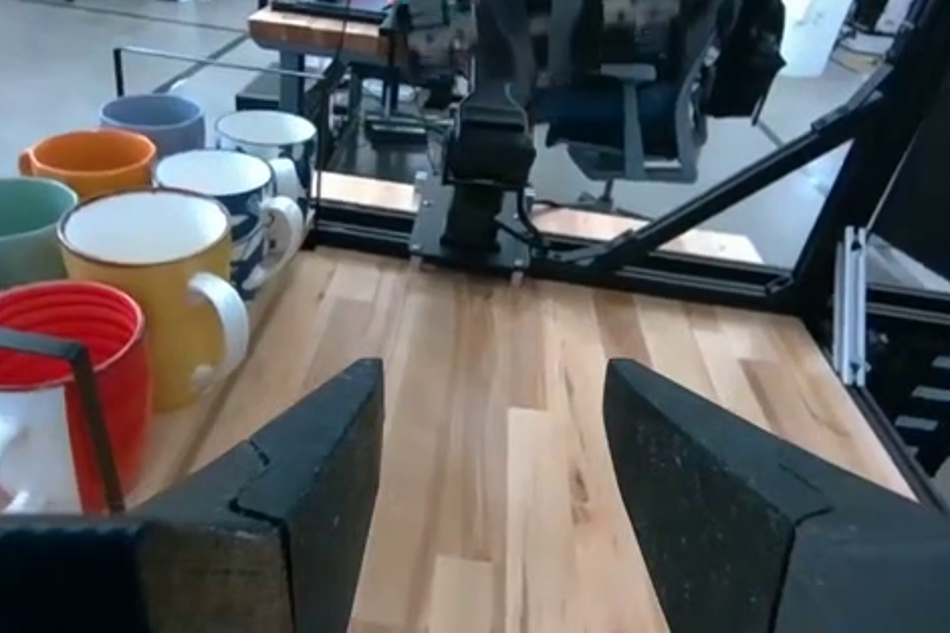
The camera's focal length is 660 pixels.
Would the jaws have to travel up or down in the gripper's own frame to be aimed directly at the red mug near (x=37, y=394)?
Go down.
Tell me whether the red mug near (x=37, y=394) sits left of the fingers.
yes
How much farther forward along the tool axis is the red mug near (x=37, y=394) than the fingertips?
It's 5.7 in.
